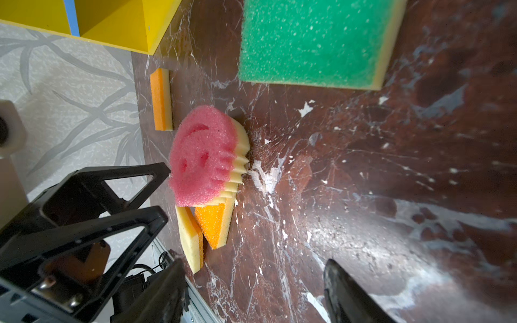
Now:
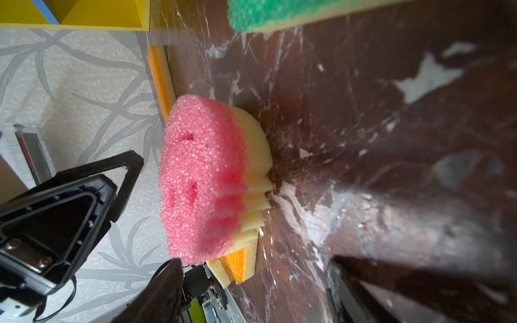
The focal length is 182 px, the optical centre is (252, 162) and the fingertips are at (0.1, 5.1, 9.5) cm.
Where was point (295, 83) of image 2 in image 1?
[264, 107]
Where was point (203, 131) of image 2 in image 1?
[216, 123]
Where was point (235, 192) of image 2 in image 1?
[231, 156]
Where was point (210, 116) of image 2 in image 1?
[221, 117]
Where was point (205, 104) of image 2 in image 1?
[218, 110]
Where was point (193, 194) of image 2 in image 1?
[204, 158]
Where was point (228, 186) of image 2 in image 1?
[227, 152]
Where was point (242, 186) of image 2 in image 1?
[234, 154]
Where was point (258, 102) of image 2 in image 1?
[244, 115]
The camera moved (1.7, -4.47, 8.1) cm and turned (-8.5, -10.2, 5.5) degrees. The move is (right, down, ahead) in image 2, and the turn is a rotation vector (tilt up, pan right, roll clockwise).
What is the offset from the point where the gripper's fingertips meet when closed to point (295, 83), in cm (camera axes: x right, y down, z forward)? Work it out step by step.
Same point in image 1: (264, 107)
Lens distortion: small, but non-square pixels can throw off triangulation
Depth ≈ 8.4 cm
Right of the camera ≈ 2.0 cm
Down from the camera ≈ -3.4 cm
Offset = (right, down, depth) - fingertips = (2.0, -3.4, 8.4) - (0.1, 5.1, 9.5) = (1.9, -8.5, -1.1) cm
Would closing now pinch that exact spot? no
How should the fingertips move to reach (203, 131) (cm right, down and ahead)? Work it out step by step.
Same point in image 1: (216, 123)
Lens distortion: small
With the camera's turn undone = (216, 123) rotated by (8.5, 10.2, -5.5) degrees = (243, 97)
Parallax in x = 243 - 203 = 40 px
Pixels from centre = 243 - 252 = -9 px
Depth = (focal length × move right - pixels from centre × move ahead) / parallax = (182 × 1.7 - (-9) × 8.1) / 40 = (309.4 - (-72.9)) / 40 = 382.3 / 40 = 9.6 cm
Right of the camera = (x - centre x) × depth / focal length = (203 - 252) × 9.6 / 182 = -2.6 cm
Down from the camera = (y - centre y) × depth / focal length = (131 - 162) × 9.6 / 182 = -1.6 cm
Offset = (right, down, depth) - fingertips = (-2.6, -1.6, 9.6) - (0.1, 5.1, 9.5) = (-2.7, -6.7, 0.1) cm
Would closing now pinch that exact spot? no
